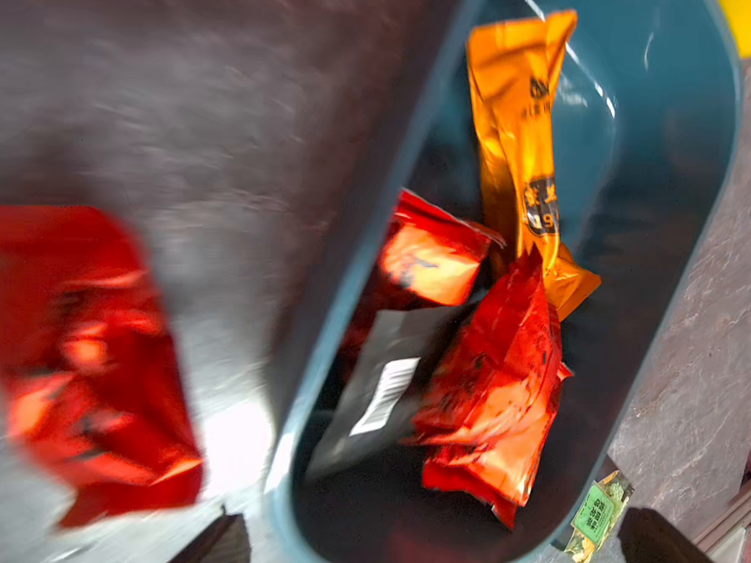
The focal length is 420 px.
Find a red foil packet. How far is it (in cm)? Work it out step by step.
Position in the image: (71, 328)
Edges: (40, 206), (117, 513)
Apparent span = √((117 - 40)² + (513 - 206)²) = 317 px
Actual span ≈ 8.5 cm
Depth = focal length × actual span / apparent span = 420 × 8.5 / 317 = 11.3 cm
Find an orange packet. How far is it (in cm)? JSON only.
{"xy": [513, 52], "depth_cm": 16.4}
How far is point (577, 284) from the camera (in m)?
0.22
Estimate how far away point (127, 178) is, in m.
0.14
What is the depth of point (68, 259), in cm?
11.2
